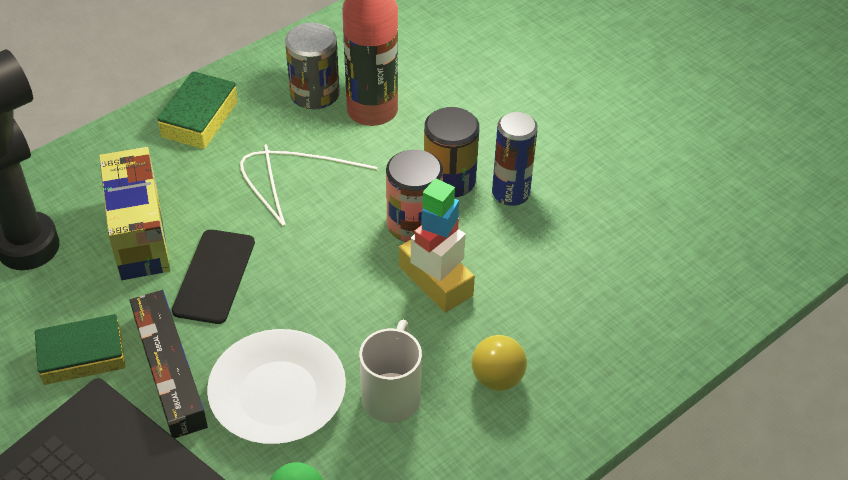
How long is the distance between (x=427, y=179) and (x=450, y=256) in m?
0.109

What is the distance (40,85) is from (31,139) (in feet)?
0.630

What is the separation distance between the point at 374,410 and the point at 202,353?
9.29 inches

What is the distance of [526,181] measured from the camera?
1643 millimetres

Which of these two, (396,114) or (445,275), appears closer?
(445,275)

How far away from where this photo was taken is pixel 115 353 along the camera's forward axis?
1465mm

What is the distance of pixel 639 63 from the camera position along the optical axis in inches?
73.89

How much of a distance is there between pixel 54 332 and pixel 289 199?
0.370 meters

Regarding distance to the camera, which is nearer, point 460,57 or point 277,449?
point 277,449

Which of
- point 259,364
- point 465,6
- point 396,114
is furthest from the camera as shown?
point 465,6

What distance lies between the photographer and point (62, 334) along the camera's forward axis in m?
1.483

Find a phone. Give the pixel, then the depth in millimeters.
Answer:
[213, 276], 1576 millimeters

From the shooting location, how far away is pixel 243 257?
5.242 feet

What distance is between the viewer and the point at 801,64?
188.1 centimetres

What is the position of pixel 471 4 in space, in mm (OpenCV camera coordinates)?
(77, -381, 1967)

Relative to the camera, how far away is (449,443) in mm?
1426

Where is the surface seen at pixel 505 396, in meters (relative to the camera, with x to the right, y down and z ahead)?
(0.099, 0.189, 1.470)

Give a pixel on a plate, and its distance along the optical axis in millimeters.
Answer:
(276,386), 1470 millimeters

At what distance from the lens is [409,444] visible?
142.4 cm
